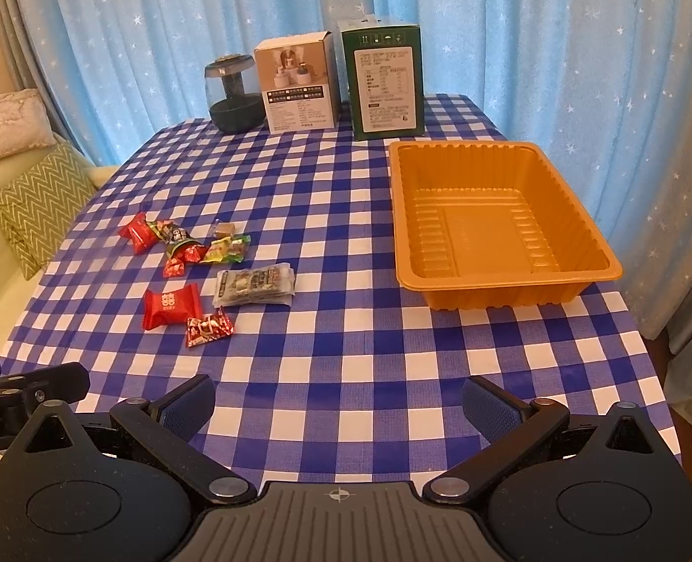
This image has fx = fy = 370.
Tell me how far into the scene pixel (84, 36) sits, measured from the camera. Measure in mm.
899 mm.

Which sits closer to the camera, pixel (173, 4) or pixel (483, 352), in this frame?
Pixel (483, 352).

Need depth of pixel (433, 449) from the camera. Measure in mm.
265 mm.

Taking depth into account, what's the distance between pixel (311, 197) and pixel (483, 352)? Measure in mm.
327 mm.

